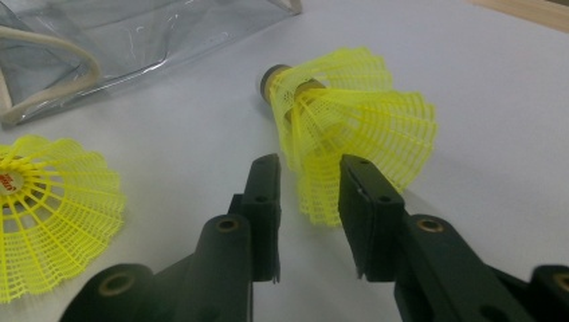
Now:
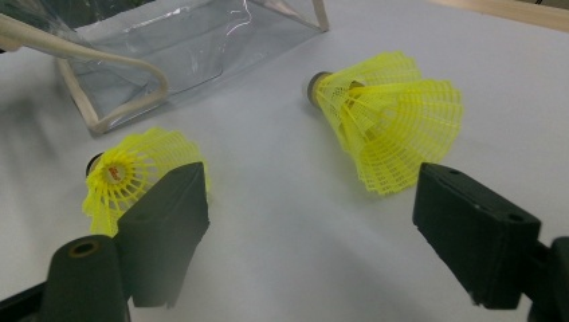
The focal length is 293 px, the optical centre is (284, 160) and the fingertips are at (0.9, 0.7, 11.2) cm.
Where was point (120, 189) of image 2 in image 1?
[14, 202]
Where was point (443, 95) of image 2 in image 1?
[414, 109]
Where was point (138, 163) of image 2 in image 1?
[39, 170]
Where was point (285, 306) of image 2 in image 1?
out of view
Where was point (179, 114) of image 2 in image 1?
[112, 105]
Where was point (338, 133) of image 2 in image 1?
[284, 145]
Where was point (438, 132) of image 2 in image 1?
[406, 150]
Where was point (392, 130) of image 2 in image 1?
[354, 143]
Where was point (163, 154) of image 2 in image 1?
[65, 163]
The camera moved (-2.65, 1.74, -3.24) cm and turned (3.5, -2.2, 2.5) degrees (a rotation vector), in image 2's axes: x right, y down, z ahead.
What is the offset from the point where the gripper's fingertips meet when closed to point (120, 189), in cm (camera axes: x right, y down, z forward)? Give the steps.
In image 1: (14, 202)
Lens distortion: small
With the camera's turn undone = (14, 202) rotated by (-3.5, 2.2, -2.5) degrees = (34, 230)
Parallax in x = 34 − 120 = -86 px
Pixels from centre = 34 − 284 = -250 px
Depth = (focal length × move right − pixels from centre × move ahead) ÷ parallax = (293 × (-2.65) − (-250) × (-3.24)) ÷ (-86) = (-776.45 − 810) ÷ (-86) = -1586.45 ÷ (-86) = 18.4 cm
Right of the camera ≈ -10.4 cm
Down from the camera ≈ 1.9 cm
From the fingertips = (right, down, depth) − fingertips = (-10.4, 1.9, 18.4) − (0.9, 0.7, 11.2) = (-11.3, 1.2, 7.2) cm
Between the fingers? no
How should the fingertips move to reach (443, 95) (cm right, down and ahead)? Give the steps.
In image 1: (414, 109)
Lens distortion: small
With the camera's turn undone = (414, 109) rotated by (-3.5, 2.2, -2.5) degrees = (424, 121)
Parallax in y = 121 − 95 = 26 px
Pixels from centre = 121 − 160 = -39 px
Depth = (focal length × move down − pixels from centre × move ahead) ÷ parallax = (293 × 1.74 − (-39) × (-3.24)) ÷ 26 = (509.82 − 126.36) ÷ 26 = 383.46 ÷ 26 = 14.7 cm
Right of the camera = (x − centre x) × depth ÷ focal length = (443 − 284) × 14.7 ÷ 293 = 8.0 cm
Down from the camera = (y − centre y) × depth ÷ focal length = (95 − 160) × 14.7 ÷ 293 = -3.3 cm
From the fingertips = (right, down, depth) − fingertips = (8.0, -3.3, 14.7) − (0.9, 0.7, 11.2) = (7.1, -4.0, 3.5) cm
Between the fingers? no
